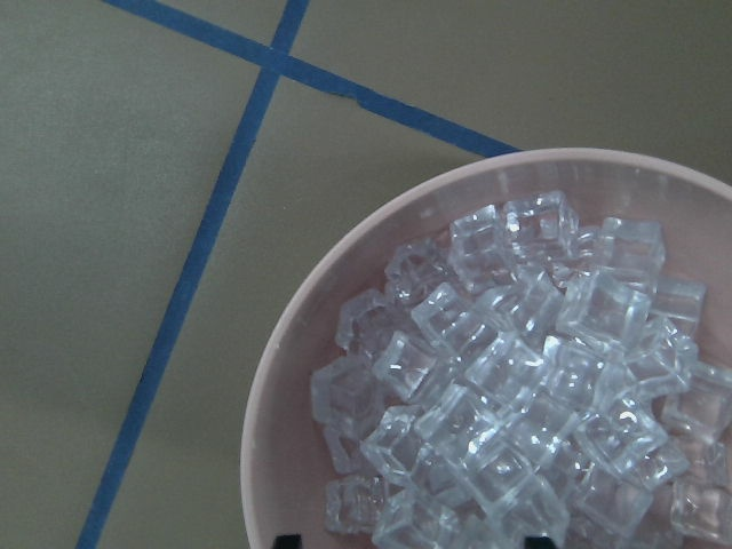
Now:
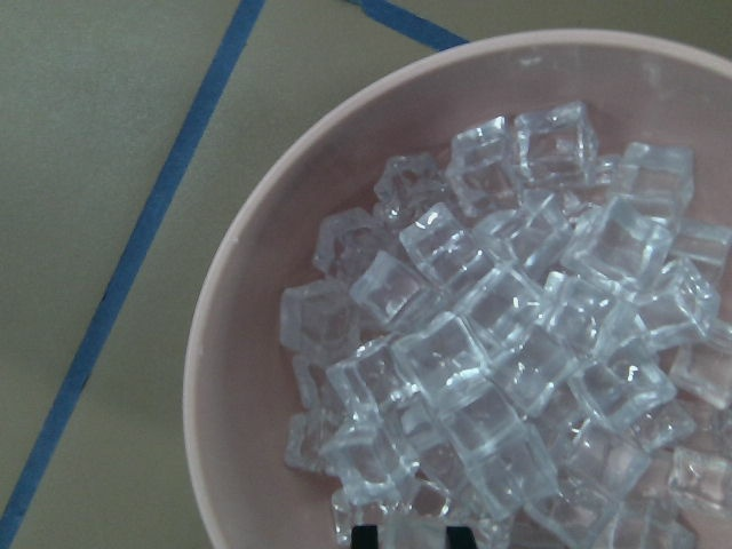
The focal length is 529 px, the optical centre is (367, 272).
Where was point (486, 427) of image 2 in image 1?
[505, 481]
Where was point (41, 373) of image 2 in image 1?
[84, 456]
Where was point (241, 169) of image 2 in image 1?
[258, 253]
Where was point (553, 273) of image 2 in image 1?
[550, 337]
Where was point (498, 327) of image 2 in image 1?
[507, 388]
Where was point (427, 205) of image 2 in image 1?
[433, 284]
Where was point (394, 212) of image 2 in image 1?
[404, 293]
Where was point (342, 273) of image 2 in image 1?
[362, 349]
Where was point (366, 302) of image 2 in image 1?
[387, 377]
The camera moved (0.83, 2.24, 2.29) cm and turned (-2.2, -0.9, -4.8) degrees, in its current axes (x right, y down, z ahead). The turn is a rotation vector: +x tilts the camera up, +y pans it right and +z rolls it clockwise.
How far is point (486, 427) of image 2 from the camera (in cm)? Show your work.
Same point in image 1: (505, 481)
Lens distortion: small
Without the rotation = (505, 481) rotated by (2.2, 0.9, 4.8) degrees = (495, 470)
Shift in y = 470 - 427 = 43 px
Pixels from centre = 470 - 272 = 198 px
Depth = (focal length · move down - pixels from centre · move ahead) / shift = (529 · 2.24 - 198 · 2.29) / 43 = (1184.96 - 453.42) / 43 = 731.54 / 43 = 17.0 cm
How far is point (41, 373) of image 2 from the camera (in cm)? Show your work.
Same point in image 1: (84, 456)
Lens distortion: small
Without the rotation = (84, 456) rotated by (2.2, 0.9, 4.8) degrees = (85, 409)
Shift in x = 85 - 41 = 44 px
Pixels from centre = 85 - 367 = -282 px
Depth = (focal length · move right - pixels from centre · move ahead) / shift = (529 · 0.83 - (-282) · 2.29) / 44 = (439.07 - (-645.78)) / 44 = 1084.85 / 44 = 24.7 cm
